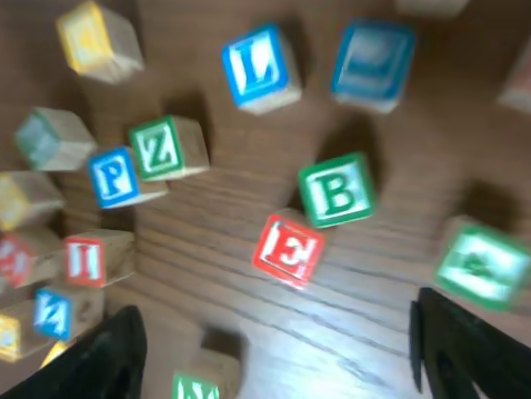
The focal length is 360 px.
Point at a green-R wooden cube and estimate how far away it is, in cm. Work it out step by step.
Pixel: (334, 181)
Opposite edges: (302, 199), (370, 182)
Size in pixels = √((370 − 302)² + (199 − 182)²) = 70 px
Real size ≈ 3.3 cm
Depth = focal length × real size / size in pixels = 360 × 3.3 / 70 = 17.0 cm
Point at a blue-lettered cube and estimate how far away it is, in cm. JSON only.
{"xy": [68, 305], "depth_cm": 23.0}
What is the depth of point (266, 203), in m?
0.213
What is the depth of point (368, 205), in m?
0.165
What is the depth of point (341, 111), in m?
0.195
